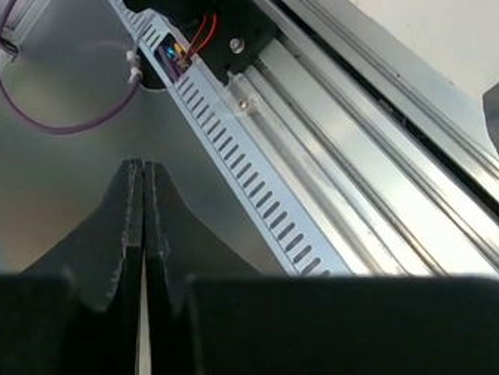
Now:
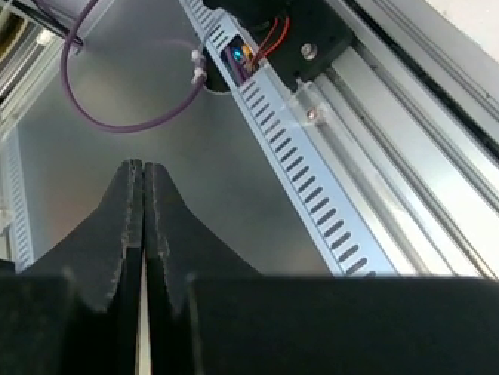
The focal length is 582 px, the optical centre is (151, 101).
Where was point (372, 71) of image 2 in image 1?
[296, 61]
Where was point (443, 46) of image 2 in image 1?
[357, 33]
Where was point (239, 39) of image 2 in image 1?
[170, 37]
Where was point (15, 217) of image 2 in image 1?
out of view
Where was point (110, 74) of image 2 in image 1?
[47, 79]
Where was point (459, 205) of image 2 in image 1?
[380, 177]
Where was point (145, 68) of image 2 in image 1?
[82, 71]
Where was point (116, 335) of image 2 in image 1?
on the gripper
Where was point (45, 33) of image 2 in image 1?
out of view
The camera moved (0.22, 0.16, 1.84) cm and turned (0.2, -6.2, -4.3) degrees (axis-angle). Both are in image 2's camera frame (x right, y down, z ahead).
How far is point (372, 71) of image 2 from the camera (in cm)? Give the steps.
Same point in image 1: (296, 61)
Lens distortion: small
With the camera's turn undone = (296, 61) rotated by (-0.2, 6.2, 4.3) degrees = (368, 75)
Disparity in x = 368 - 372 = -4 px, too small to triangulate
Estimated depth ≈ 44.2 cm
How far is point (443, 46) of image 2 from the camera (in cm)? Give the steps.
Same point in image 1: (357, 33)
Lens distortion: small
With the camera's turn undone = (357, 33) rotated by (-0.2, 6.2, 4.3) degrees = (436, 51)
Disparity in x = 436 - 443 = -7 px, too small to triangulate
Estimated depth ≈ 40.7 cm
